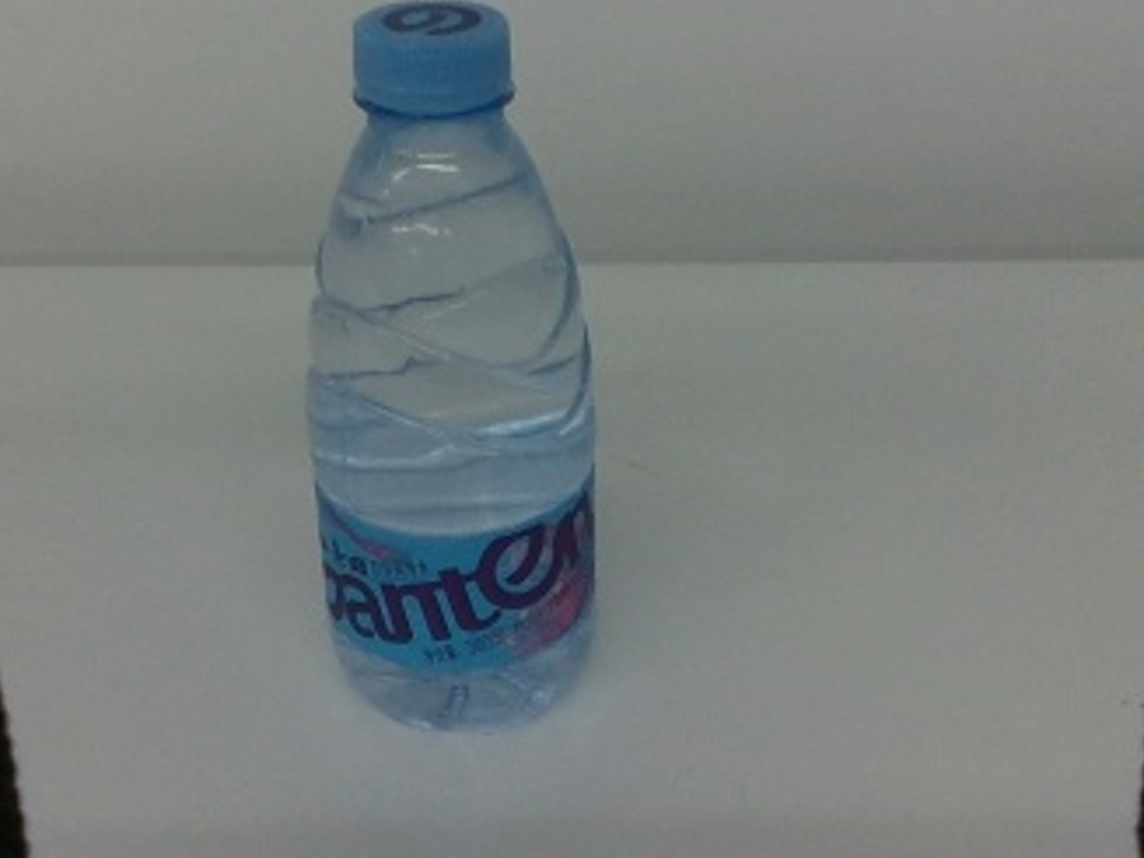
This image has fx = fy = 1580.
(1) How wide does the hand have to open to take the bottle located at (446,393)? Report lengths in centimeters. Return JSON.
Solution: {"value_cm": 5.8}
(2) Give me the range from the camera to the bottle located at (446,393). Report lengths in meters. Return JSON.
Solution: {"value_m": 0.315}
